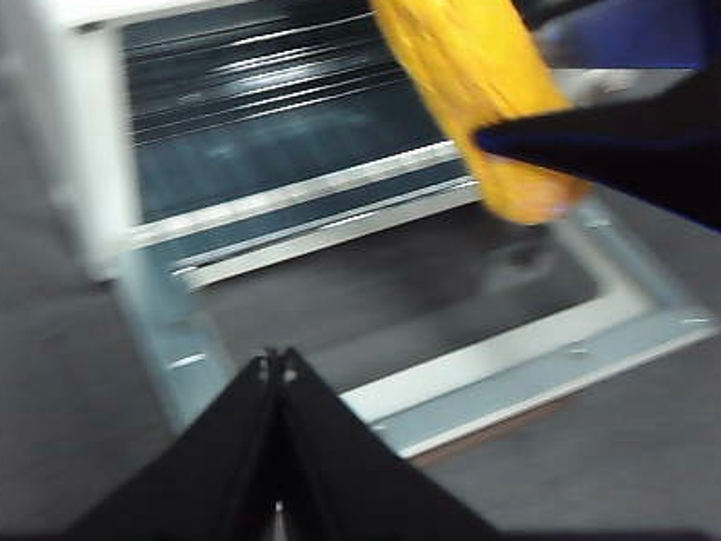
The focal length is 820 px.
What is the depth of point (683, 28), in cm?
27.8
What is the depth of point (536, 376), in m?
0.41
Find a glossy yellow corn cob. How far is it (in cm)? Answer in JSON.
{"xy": [454, 31], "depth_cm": 28.4}
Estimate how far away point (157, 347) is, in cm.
42.0
